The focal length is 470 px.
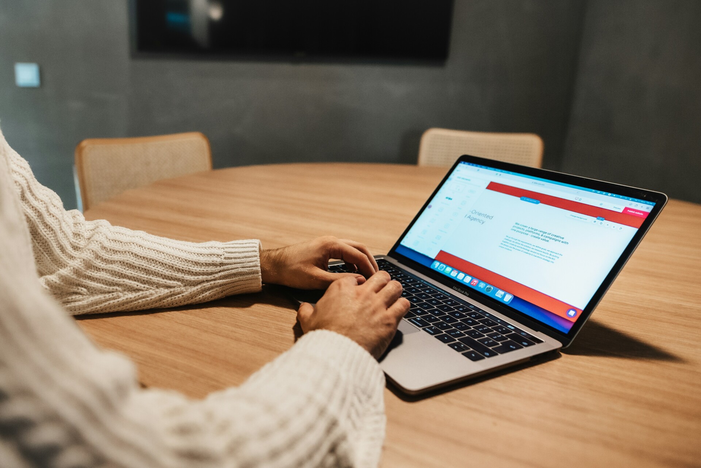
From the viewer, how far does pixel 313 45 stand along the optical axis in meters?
2.75

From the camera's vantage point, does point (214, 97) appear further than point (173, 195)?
Yes

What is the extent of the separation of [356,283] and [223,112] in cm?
238

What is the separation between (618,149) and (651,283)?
84.8 inches

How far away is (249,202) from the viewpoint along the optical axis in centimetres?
125

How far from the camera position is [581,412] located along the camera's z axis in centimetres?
48

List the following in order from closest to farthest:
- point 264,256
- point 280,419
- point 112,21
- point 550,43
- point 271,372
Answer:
point 280,419
point 271,372
point 264,256
point 112,21
point 550,43

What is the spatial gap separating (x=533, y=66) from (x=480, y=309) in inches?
109

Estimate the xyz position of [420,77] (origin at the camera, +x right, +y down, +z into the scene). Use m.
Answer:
(0.43, -0.97, 2.91)

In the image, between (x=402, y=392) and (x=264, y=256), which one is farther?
(x=264, y=256)

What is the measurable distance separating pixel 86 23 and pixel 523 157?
2.32 metres

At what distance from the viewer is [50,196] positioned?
2.23 feet

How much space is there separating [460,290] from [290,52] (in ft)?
7.82

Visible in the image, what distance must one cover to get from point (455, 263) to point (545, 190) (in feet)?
0.57

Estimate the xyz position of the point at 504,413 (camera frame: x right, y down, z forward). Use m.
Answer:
(0.15, 0.18, 0.47)

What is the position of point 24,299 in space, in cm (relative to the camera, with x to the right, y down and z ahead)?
(-18, 4, 26)

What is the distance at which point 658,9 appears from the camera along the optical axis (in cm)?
239

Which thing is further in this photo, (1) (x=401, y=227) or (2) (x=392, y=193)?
(2) (x=392, y=193)

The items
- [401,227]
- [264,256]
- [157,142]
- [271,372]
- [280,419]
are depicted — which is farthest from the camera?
[157,142]

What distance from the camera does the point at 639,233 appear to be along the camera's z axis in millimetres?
579

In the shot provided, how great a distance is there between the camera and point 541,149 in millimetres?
2035

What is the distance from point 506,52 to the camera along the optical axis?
9.59ft

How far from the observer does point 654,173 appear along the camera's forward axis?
7.93 feet
